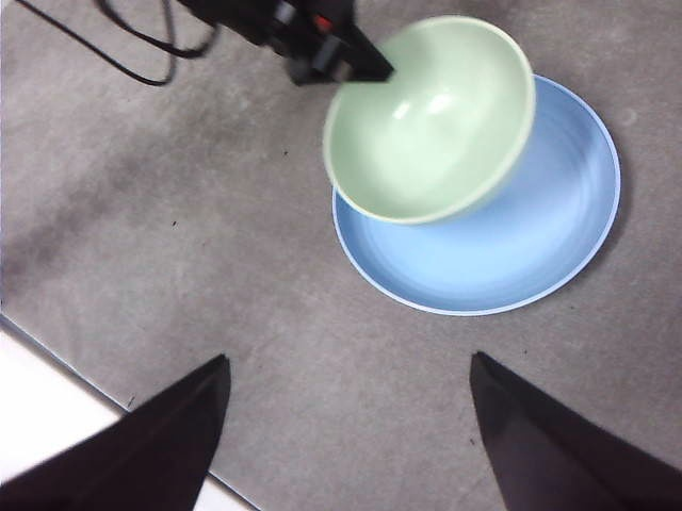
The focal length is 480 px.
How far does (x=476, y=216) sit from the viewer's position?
1.175 ft

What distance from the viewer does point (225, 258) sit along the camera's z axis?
1.361 ft

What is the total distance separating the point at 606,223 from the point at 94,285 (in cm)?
42.7

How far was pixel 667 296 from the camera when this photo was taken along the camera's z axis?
0.305 metres

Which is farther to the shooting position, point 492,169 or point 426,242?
point 426,242

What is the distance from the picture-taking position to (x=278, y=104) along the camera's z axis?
0.464 m

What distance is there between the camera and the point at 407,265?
35.9 cm

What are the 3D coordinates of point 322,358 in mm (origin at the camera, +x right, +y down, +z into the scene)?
(-20, 78, 356)

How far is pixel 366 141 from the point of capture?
350 mm

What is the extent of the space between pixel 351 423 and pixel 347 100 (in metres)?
0.225

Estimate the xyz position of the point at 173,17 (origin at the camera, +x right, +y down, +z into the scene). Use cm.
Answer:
(-20.6, -27.6, 56.4)

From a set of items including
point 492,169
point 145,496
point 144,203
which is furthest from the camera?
point 144,203

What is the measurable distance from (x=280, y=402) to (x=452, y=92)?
0.838 ft

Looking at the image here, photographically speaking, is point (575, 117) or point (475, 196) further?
point (575, 117)

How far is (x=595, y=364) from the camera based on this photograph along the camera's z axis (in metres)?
0.302

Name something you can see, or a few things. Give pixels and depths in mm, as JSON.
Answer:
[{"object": "plate", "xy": [500, 246], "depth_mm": 344}, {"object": "bowl", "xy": [431, 118], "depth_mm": 349}]

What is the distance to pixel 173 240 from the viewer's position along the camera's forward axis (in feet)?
1.441

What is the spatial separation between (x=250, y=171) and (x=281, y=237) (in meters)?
0.080
